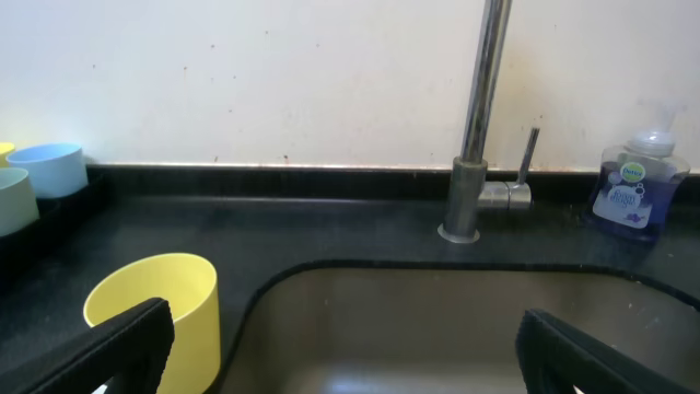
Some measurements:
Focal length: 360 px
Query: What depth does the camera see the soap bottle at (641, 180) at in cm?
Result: 42.2
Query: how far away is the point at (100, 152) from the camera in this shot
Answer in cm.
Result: 52.3
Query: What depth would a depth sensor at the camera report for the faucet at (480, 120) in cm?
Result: 37.7
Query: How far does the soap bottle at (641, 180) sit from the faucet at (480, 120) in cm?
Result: 22.1
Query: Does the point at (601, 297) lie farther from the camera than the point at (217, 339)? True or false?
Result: True
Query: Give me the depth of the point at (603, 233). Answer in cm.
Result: 44.6
